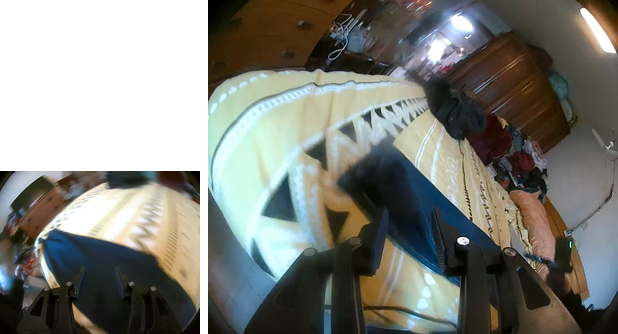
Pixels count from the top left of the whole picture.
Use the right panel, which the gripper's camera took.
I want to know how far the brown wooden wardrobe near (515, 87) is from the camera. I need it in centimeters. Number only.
171.5
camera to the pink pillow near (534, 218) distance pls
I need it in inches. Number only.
44.7
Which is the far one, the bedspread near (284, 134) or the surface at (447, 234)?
bedspread near (284, 134)
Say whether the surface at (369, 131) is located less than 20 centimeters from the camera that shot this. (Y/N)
N
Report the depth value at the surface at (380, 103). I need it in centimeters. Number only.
38.3
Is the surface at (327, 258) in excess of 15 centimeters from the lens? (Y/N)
N
